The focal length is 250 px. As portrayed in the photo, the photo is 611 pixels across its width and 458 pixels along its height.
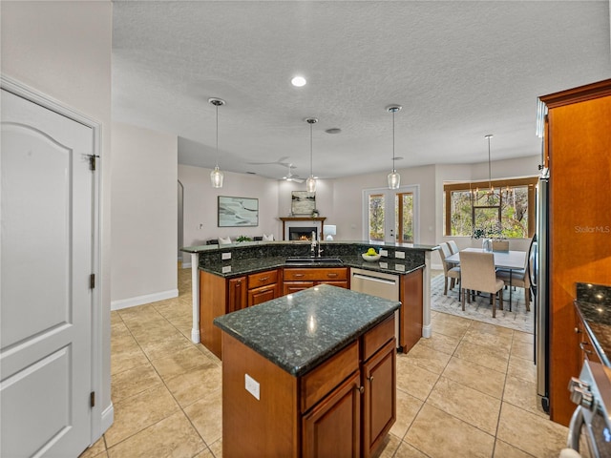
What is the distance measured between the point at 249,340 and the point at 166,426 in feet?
4.25

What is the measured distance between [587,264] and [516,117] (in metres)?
2.81

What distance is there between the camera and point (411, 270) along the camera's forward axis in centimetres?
268

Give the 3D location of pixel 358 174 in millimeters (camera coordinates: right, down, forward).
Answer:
(1695, -1756, 7977)

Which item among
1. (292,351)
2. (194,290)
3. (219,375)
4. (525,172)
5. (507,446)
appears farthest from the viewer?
(525,172)

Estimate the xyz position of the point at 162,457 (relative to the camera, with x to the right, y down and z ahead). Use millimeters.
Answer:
(-856, 1371, 1495)

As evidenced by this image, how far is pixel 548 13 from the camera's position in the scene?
166 cm

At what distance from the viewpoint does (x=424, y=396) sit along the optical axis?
2008 mm

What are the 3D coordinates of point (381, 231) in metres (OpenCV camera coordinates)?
(2.38, 0.07, 7.80)

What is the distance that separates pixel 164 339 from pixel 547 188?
392 cm

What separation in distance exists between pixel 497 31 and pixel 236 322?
2.66m

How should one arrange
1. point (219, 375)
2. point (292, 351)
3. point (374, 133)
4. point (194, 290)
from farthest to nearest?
point (374, 133) → point (194, 290) → point (219, 375) → point (292, 351)

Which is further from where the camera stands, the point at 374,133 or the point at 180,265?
the point at 180,265

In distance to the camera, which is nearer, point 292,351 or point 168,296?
point 292,351

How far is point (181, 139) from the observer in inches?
174

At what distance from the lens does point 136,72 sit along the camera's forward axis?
93.4 inches

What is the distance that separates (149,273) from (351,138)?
161 inches

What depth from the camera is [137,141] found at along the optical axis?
3.82m

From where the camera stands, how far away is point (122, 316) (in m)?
3.56

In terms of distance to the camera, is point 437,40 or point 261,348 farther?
point 437,40

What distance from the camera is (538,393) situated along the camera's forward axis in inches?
75.7

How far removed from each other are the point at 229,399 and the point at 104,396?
112 cm

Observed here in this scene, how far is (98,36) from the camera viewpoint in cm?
158
